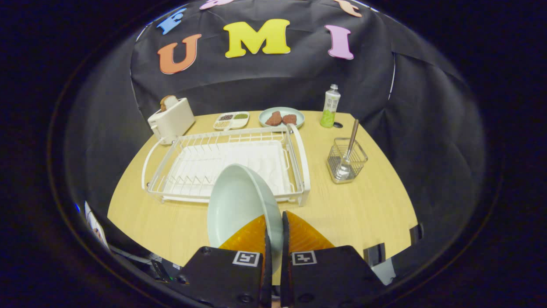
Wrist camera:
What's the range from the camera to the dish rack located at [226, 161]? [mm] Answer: Approximately 425 mm.
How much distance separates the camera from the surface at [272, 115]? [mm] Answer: About 648 mm.
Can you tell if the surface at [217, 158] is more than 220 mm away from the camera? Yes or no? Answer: yes
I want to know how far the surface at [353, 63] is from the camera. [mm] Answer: 546 mm, roughly.
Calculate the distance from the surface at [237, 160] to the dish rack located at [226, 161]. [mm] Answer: About 37 mm.
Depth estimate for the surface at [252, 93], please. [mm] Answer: The surface at [252, 93] sits about 730 mm away.
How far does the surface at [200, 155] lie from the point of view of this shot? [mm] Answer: It's about 445 mm away.
